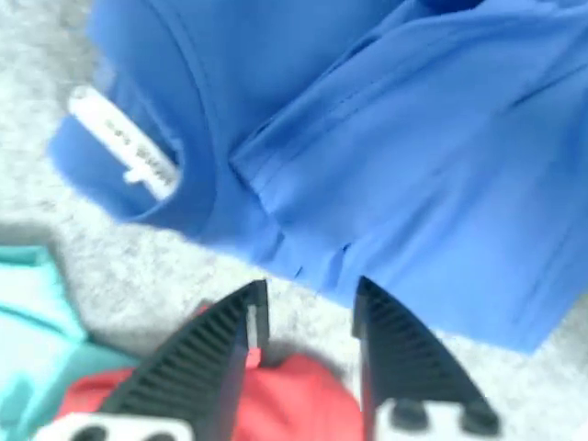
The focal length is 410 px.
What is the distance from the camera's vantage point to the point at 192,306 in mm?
189

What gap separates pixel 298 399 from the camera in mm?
180

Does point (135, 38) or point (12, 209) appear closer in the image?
point (135, 38)

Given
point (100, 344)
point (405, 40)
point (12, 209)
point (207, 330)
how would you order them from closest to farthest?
point (207, 330), point (405, 40), point (12, 209), point (100, 344)

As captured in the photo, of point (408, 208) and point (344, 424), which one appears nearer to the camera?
point (408, 208)

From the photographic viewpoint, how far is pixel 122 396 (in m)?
0.082

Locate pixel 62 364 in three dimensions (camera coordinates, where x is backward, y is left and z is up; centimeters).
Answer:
(-19.0, 10.5, -6.5)

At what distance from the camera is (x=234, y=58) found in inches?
5.23

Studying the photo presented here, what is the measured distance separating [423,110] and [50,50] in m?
0.133

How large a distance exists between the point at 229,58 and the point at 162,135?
0.033 m

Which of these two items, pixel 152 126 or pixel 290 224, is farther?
pixel 290 224

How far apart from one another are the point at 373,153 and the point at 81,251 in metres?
0.131

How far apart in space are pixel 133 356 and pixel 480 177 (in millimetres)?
173

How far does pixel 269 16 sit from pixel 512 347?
172 mm

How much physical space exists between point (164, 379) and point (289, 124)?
89 mm

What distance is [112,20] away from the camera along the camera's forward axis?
120mm

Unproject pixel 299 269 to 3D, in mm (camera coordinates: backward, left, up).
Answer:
(-164, -3, -19)

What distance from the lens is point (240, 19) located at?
13.0 cm

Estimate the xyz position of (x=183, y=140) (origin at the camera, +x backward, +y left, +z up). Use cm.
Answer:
(-12.3, 3.2, 2.4)

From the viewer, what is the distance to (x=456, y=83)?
0.135 metres

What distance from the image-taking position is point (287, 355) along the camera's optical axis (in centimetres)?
19.9

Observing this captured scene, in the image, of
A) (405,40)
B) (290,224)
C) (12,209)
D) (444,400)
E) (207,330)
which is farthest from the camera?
(12,209)

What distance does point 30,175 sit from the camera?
0.169m
